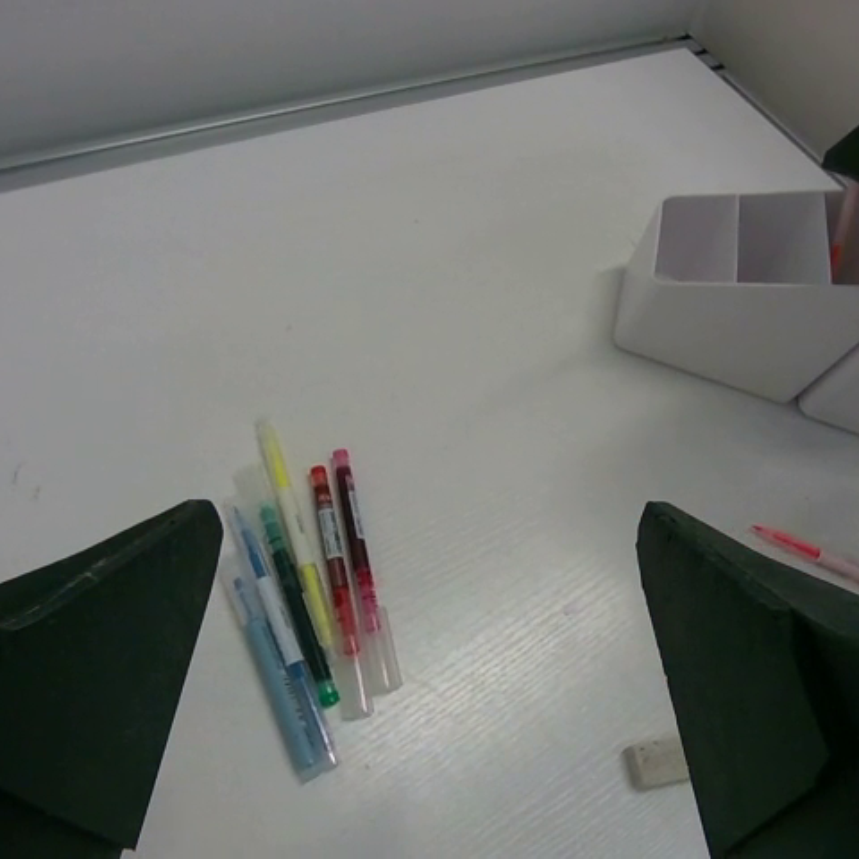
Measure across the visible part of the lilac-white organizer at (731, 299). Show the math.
Actual size ≈ 14.4 cm
Opposite edges: (773, 194), (773, 399)
Apparent size = 399 - 194 = 205 px
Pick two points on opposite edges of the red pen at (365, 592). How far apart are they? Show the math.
Actual size ≈ 13.7 cm
Opposite edges: (334, 454), (388, 691)
Apparent size = sqrt((388 - 334)^2 + (691 - 454)^2) = 243 px
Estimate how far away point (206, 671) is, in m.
0.344
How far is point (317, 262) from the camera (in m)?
0.495
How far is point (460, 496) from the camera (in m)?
0.423
